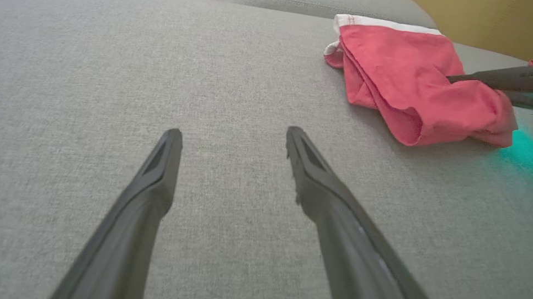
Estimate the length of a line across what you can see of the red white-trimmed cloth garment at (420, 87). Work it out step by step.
Actual size: about 18.6 cm
Edge pixels: (334, 20), (492, 143)
Size in pixels = sqrt((492 - 334)^2 + (143 - 20)^2) = 200 px
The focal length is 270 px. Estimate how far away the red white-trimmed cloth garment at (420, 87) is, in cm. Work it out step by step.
Distance = focal length * actual size / size in pixels = 270 * 18.6 / 200 = 25.1 cm
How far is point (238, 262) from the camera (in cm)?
15.1
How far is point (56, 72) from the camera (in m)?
0.227
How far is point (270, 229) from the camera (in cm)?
16.5
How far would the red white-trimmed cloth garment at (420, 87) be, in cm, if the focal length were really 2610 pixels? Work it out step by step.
Distance = focal length * actual size / size in pixels = 2610 * 18.6 / 200 = 242.7 cm
